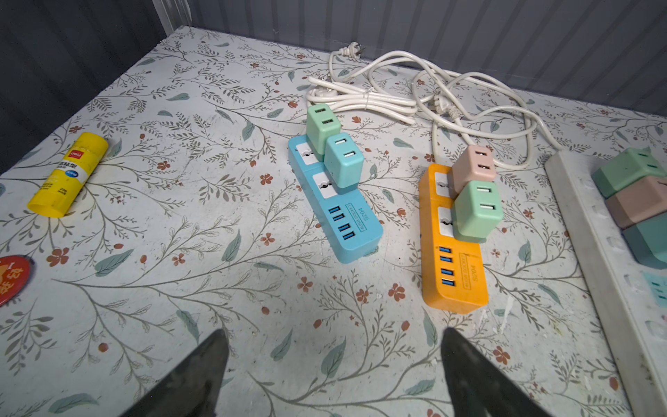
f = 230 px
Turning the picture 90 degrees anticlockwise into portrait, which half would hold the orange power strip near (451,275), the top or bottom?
Top.
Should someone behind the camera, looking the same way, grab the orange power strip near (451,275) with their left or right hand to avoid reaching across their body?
Right.
